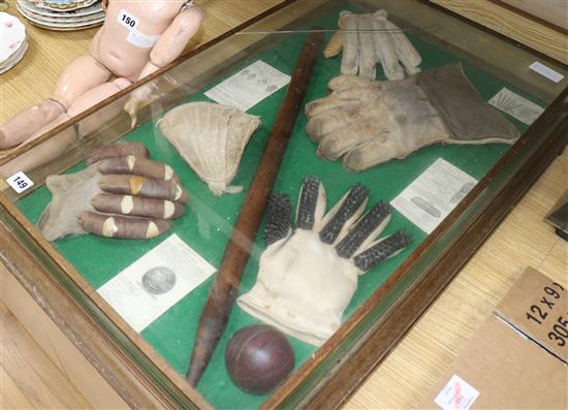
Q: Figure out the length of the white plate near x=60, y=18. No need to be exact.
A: Roughly 145 millimeters
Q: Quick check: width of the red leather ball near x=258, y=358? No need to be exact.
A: Roughly 73 millimeters
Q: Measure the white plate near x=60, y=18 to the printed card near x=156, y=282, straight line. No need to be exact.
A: Roughly 690 millimeters
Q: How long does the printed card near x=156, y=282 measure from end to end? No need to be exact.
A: Roughly 115 millimeters
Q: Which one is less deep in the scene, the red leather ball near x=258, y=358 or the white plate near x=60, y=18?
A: The red leather ball
